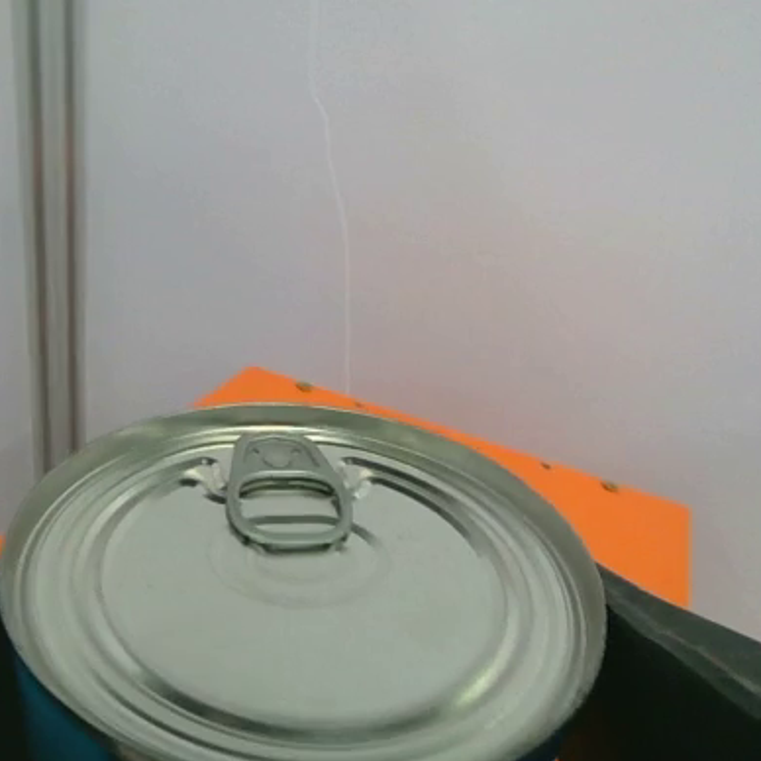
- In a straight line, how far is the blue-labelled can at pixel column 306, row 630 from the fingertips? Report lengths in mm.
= 55
